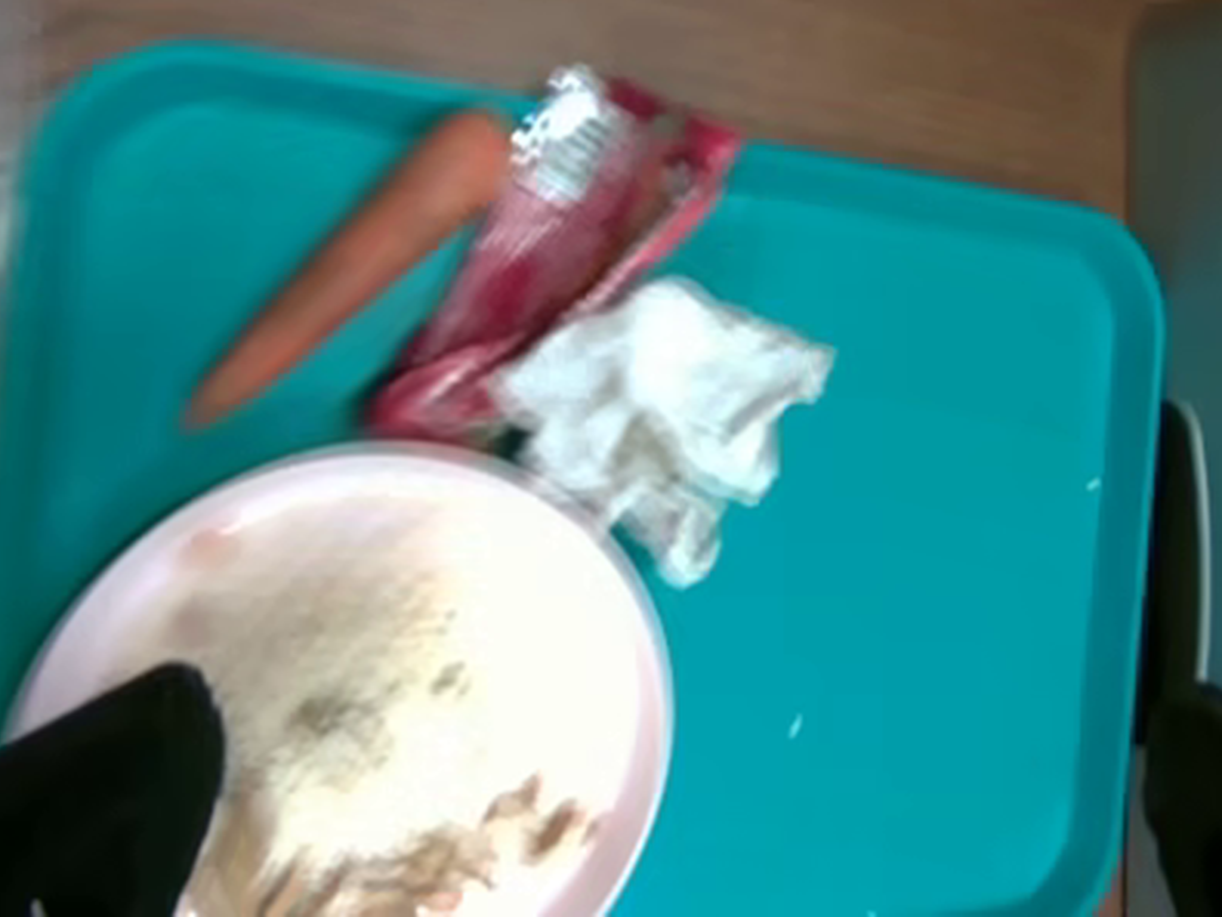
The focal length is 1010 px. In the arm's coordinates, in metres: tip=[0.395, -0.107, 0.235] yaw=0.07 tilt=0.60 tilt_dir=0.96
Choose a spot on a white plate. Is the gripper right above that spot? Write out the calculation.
White plate: at (337, 473)
Spot straight below the gripper: (388, 473)
Gap right in the picture ≈ -0.014 m
Gap up in the picture ≈ 0.000 m
Picture right, in the arm's axes = (cos(yaw), sin(yaw)) = (cos(0.07), sin(0.07)) = (0.998, 0.070)
Picture up, in the arm's axes = (-sin(yaw), cos(yaw)) = (-0.070, 0.998)
Move = gap right × picture right + gap up × picture up = -0.014 × (0.998, 0.070) + 0.000 × (-0.070, 0.998) = (-0.014, -0.001) m
Target = tip + move = (0.395, -0.107) + (-0.014, -0.001) = (0.381, -0.108) m
Length of the move = √((-0.014)² + (-0.001)²) = 0.014 m
Lined up (within 0.02 m)? 0.014 < 0.02, so yes
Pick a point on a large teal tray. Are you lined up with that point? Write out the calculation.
Large teal tray: at (902, 637)
Spot straight below the gripper: (388, 473)
Gap right in the picture ≈ 0.196 m
Gap up in the picture ≈ -0.072 m
Picture right, in the arm's axes = (cos(yaw), sin(yaw)) = (cos(0.07), sin(0.07)) = (0.998, 0.070)
Picture up, in the arm's axes = (-sin(yaw), cos(yaw)) = (-0.070, 0.998)
Move = gap right × picture right + gap up × picture up = 0.196 × (0.998, 0.070) + (-0.072) × (-0.070, 0.998) = (0.201, -0.058) m
Target = tip + move = (0.395, -0.107) + (0.201, -0.058) = (0.596, -0.165) m
Length of the move = √(0.201² + (-0.058)²) = 0.209 m
Lined up (within 0.02 m)? 0.209 ≥ 0.02, so no
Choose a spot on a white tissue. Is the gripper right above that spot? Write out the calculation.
White tissue: at (655, 390)
Spot straight below the gripper: (388, 473)
Gap right in the picture ≈ 0.075 m
Gap up in the picture ≈ 0.025 m
Picture right, in the arm's axes = (cos(yaw), sin(yaw)) = (cos(0.07), sin(0.07)) = (0.998, 0.070)
Picture up, in the arm's axes = (-sin(yaw), cos(yaw)) = (-0.070, 0.998)
Move = gap right × picture right + gap up × picture up = 0.075 × (0.998, 0.070) + 0.025 × (-0.070, 0.998) = (0.073, 0.030) m
Target = tip + move = (0.395, -0.107) + (0.073, 0.030) = (0.468, -0.077) m
Length of the move = √(0.073² + 0.030²) = 0.079 m
Lined up (within 0.02 m)? 0.079 ≥ 0.02, so no
